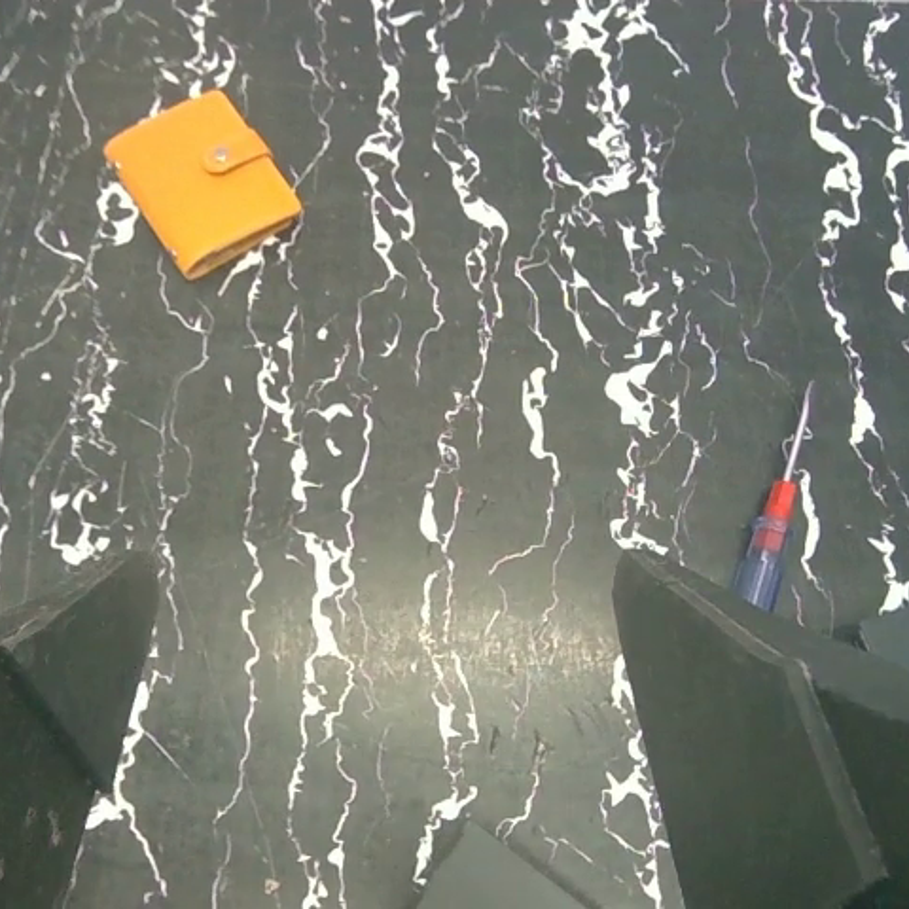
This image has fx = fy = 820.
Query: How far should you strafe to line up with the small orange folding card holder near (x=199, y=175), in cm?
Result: Left 10.6 centimeters.
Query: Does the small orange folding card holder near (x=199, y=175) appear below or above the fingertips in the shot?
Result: Above.
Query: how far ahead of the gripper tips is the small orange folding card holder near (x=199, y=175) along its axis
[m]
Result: About 0.355 meters.
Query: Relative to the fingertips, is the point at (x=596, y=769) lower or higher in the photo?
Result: Lower.
